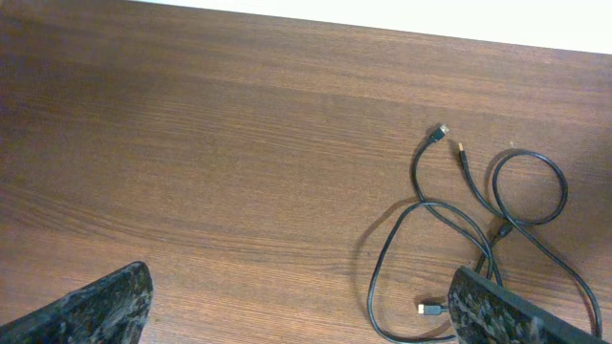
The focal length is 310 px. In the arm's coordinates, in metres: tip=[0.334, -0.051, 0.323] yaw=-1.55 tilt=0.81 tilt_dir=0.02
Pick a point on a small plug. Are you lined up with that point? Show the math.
Small plug: at (436, 137)
Spot straight below the gripper: (305, 286)
Offset right in the image: about 0.201 m
Offset up in the image: about 0.217 m
Image right, in the arm's axes = (cos(yaw), sin(yaw)) = (cos(-1.55), sin(-1.55)) = (0.021, -1.000)
Image up, in the arm's axes = (-sin(yaw), cos(yaw)) = (1.000, 0.021)
Move = offset right * image right + offset up * image up = 0.201 * (0.021, -1.000) + 0.217 * (1.000, 0.021) = (0.221, -0.196) m
New position = tip + move = (0.334, -0.051) + (0.221, -0.196) = (0.555, -0.247) m
Length of the move = sqrt(0.221^2 + (-0.196)^2) = 0.295 m
Lined up (within 0.02 m)? 0.295 >= 0.02, so no
